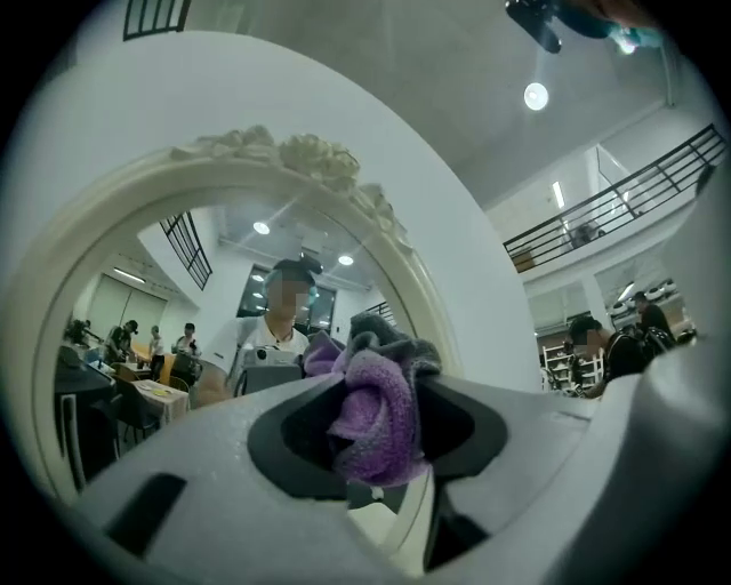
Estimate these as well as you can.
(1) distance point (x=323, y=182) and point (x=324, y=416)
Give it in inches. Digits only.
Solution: 8.6
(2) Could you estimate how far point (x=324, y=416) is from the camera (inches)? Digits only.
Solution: 2.8
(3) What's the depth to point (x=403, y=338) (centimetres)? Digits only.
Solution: 10.6
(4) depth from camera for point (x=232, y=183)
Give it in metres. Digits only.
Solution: 0.138
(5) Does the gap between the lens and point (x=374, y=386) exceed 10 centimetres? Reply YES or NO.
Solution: NO.
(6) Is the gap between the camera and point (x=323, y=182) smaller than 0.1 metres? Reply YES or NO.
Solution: NO.
